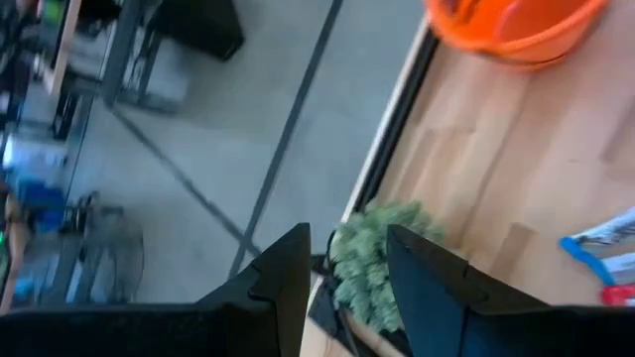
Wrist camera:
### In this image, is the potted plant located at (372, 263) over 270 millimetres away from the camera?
yes

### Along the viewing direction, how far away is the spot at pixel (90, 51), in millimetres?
about 2377 millimetres

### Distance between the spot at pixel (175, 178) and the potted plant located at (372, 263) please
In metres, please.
about 2.57 metres

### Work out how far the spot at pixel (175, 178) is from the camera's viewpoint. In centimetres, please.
about 259 centimetres

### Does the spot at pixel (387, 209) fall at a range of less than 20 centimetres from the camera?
no

